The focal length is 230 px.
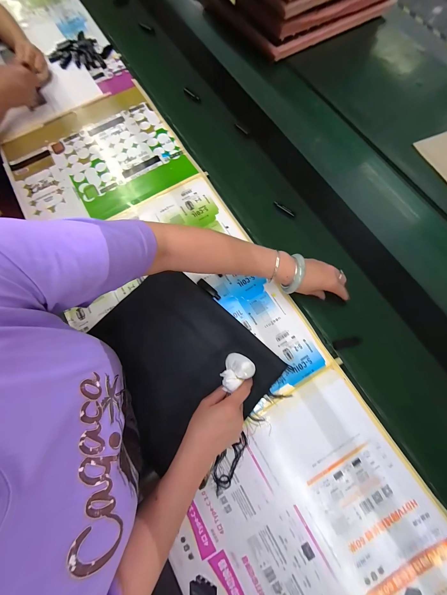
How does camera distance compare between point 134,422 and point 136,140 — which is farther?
point 136,140

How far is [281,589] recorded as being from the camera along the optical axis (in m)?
0.331

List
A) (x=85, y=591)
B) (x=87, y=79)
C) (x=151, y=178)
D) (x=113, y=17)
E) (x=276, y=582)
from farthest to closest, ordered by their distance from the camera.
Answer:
1. (x=113, y=17)
2. (x=87, y=79)
3. (x=151, y=178)
4. (x=276, y=582)
5. (x=85, y=591)

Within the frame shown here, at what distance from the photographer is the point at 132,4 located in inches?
27.99

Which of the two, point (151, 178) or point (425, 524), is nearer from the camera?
point (425, 524)

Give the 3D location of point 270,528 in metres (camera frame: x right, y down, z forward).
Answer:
(0.074, 0.358, 0.350)

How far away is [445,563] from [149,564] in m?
0.418

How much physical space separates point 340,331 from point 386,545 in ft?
1.072

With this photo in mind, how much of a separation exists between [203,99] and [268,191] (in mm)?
324

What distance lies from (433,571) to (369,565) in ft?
0.285

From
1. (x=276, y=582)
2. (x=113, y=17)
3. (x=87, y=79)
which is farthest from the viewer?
(x=113, y=17)

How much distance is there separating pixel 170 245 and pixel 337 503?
18.67 inches

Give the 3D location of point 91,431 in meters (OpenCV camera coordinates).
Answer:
(-0.141, 0.143, 0.241)

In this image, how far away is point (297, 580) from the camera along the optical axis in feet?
1.089

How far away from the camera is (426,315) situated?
1.527 ft

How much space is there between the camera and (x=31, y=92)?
54.5cm

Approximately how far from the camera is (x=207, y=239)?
33.3cm

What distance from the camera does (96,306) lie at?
1.495 ft

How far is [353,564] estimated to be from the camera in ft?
1.106

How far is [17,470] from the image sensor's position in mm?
170

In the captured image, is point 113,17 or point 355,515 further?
point 113,17

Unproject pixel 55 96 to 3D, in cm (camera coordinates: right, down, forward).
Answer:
(-44.9, -53.8, 60.3)

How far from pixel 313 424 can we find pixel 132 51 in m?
1.080
